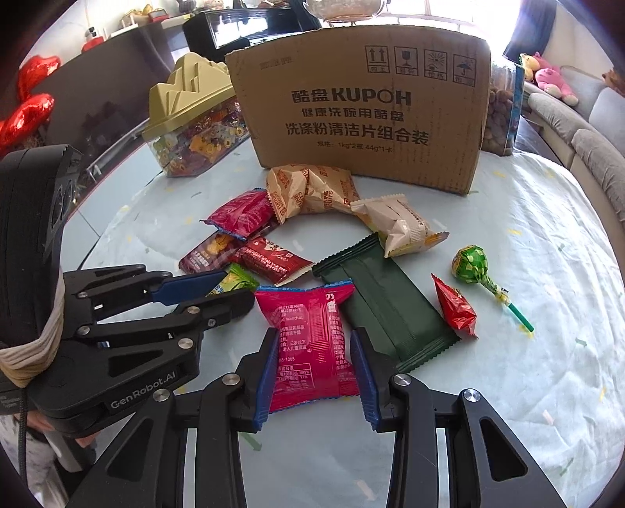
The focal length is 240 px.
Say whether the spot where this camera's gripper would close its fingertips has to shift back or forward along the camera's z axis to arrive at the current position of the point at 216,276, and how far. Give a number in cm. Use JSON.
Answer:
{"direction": "forward", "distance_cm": 2.9}

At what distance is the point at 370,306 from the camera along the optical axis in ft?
0.441

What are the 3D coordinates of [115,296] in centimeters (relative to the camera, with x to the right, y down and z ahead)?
(-12.1, 1.6, 10.8)

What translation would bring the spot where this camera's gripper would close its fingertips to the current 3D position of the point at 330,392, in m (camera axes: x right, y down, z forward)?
(0.006, 0.021, -0.027)

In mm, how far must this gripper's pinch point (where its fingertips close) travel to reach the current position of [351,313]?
23

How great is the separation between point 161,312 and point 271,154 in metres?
0.195

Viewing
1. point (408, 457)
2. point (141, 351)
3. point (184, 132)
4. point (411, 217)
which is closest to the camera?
point (408, 457)

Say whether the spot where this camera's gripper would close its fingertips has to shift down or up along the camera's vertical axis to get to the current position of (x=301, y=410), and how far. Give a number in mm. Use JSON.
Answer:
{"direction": "down", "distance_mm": 39}

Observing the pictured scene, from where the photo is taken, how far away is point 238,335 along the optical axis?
0.146 metres

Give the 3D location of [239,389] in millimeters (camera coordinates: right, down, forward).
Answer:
(-24, 37, 66)

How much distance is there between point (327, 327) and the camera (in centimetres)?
10.0

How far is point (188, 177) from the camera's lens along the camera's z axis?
12.11 inches

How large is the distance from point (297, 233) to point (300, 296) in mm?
91

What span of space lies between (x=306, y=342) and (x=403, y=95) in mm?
180

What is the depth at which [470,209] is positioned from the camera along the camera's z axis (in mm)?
178

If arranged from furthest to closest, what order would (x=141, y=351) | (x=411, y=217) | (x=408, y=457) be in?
(x=411, y=217)
(x=141, y=351)
(x=408, y=457)

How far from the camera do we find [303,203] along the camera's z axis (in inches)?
7.27

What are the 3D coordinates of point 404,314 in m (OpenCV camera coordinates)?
(0.050, 0.025, 0.128)

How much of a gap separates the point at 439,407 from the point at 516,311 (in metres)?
0.103

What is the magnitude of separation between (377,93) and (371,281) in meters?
0.143

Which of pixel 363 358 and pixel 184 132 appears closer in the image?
pixel 363 358

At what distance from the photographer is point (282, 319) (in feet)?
0.337

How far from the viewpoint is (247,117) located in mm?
207

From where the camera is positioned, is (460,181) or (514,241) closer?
(514,241)

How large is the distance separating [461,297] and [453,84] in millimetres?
147

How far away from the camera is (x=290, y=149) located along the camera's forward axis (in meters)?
0.227
